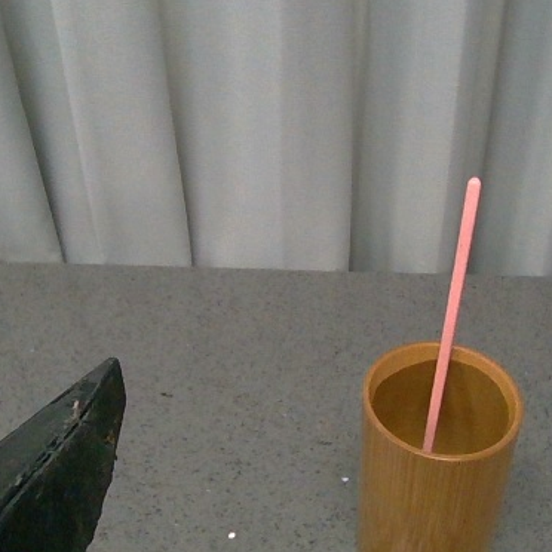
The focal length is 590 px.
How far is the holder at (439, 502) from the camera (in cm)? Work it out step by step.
Actual size ≈ 7.3 cm
Edges: (363, 465), (510, 469)
Apparent size = sqrt((510 - 363)^2 + (469 - 465)^2) = 147 px
Depth = focal length * actual size / apparent size = 590 * 7.3 / 147 = 29.3 cm
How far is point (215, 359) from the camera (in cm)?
51.2
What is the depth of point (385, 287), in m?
0.60
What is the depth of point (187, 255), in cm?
64.4
